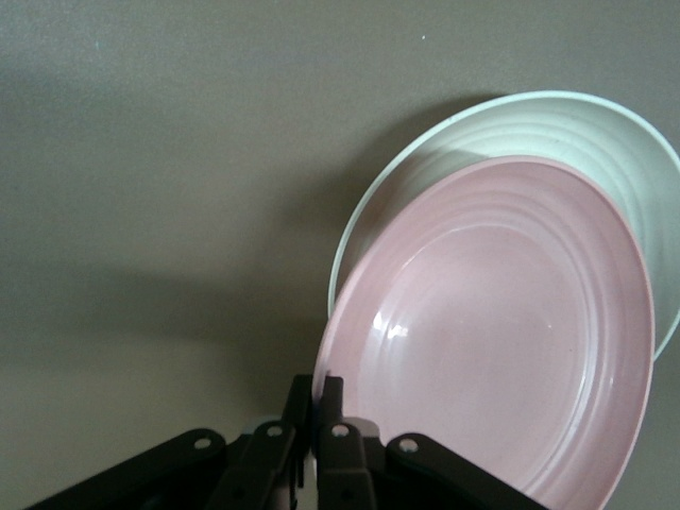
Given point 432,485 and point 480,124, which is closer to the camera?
point 432,485

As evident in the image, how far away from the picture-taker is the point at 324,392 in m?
0.146

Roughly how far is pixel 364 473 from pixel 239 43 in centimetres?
17.2

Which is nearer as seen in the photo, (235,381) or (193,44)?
(193,44)

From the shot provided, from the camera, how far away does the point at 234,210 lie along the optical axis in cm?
19.8

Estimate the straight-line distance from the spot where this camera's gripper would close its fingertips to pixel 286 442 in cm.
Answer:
5.3

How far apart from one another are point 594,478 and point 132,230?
0.266 m

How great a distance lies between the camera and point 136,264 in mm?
200

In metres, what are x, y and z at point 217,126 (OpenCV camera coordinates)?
(-0.057, -0.060, 0.186)

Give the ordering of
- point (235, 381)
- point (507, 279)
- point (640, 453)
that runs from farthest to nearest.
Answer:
point (640, 453) → point (235, 381) → point (507, 279)

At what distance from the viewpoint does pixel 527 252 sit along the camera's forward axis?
7.82 inches

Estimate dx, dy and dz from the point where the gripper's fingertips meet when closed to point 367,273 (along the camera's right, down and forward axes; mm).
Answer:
(20, -57, -3)

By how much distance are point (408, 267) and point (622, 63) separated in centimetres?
14.7

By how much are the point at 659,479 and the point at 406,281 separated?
256 mm

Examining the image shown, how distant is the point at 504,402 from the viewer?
0.213m

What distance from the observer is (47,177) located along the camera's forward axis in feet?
0.601

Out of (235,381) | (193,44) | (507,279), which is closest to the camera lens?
(193,44)

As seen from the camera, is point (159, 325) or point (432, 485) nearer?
point (432, 485)

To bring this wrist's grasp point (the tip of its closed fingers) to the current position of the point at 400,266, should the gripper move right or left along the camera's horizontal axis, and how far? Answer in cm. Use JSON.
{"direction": "right", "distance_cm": 3.5}

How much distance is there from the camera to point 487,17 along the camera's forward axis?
0.186 meters

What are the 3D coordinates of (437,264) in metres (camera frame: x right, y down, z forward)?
(0.043, 0.002, 0.188)

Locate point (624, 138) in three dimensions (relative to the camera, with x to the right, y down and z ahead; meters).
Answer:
(0.142, -0.061, 0.207)

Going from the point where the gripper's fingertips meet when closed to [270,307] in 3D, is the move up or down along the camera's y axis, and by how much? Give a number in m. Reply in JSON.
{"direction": "up", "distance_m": 0.037}

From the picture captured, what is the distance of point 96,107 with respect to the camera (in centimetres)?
17.7

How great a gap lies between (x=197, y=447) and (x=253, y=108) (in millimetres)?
141

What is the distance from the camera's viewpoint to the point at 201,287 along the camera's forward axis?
20.8 cm
